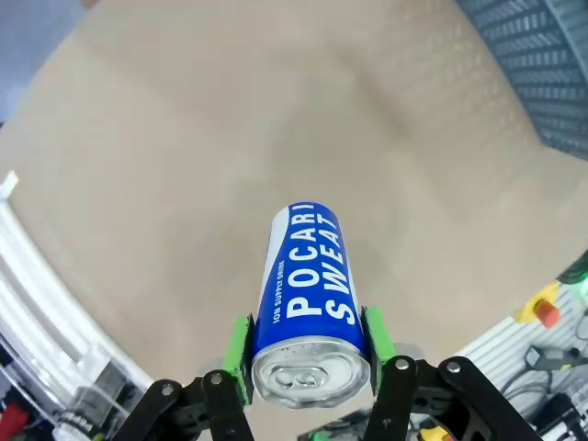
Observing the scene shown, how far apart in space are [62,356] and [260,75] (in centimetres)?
47.4

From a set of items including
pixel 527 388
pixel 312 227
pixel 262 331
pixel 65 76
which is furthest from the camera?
pixel 527 388

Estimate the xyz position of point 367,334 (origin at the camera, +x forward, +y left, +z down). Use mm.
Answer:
(130, -27, 40)

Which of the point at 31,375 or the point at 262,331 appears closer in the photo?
the point at 262,331

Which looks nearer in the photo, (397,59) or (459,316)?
(397,59)

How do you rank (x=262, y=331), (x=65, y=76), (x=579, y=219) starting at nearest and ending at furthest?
1. (x=262, y=331)
2. (x=65, y=76)
3. (x=579, y=219)

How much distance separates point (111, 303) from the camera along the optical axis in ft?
1.18

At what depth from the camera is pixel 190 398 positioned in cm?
9.9

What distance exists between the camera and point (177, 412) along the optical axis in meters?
0.09

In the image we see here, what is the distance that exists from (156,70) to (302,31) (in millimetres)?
146

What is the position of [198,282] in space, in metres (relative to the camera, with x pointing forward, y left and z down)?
(0.349, 0.111, 0.049)

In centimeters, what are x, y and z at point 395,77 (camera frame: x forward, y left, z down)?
(28.3, -9.0, -15.2)

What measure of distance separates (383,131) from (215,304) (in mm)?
255

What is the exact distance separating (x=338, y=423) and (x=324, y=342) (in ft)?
1.93

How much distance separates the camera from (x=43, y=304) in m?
0.36

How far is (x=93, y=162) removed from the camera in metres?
0.30

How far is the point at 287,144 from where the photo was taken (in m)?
0.30

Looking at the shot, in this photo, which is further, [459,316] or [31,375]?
[31,375]

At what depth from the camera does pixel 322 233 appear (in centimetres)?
18.0

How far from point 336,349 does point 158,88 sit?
0.29m

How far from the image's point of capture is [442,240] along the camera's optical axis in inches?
13.22

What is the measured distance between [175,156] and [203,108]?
5.5 centimetres

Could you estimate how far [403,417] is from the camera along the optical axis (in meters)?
0.08
